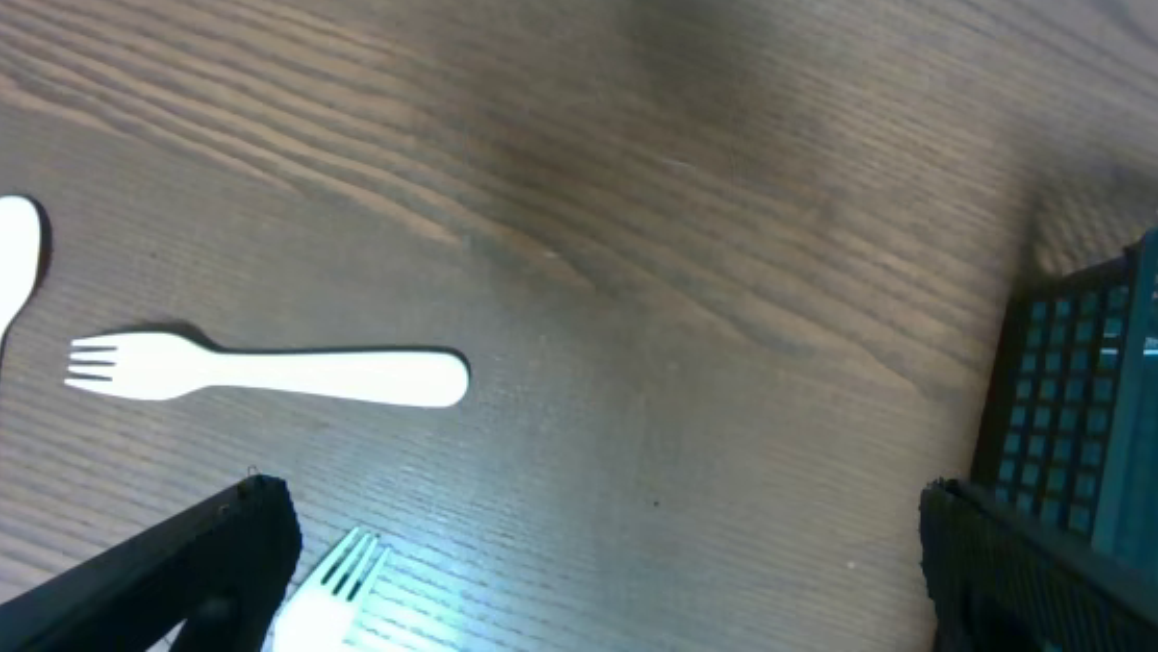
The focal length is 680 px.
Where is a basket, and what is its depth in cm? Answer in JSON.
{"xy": [1121, 423], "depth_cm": 24.1}
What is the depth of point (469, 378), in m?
0.292
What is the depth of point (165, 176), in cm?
28.8
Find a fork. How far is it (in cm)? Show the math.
Location: (153, 367)
Endpoints: (71, 360), (468, 387)
Size in the image = √((468 − 71)² + (387 − 360)²) = 398 px
True size ≈ 16.1 cm
Distance from the camera = focal length × true size ÷ size in the image = 680 × 16.1 ÷ 398 = 27.5 cm
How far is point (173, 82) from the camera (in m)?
0.294
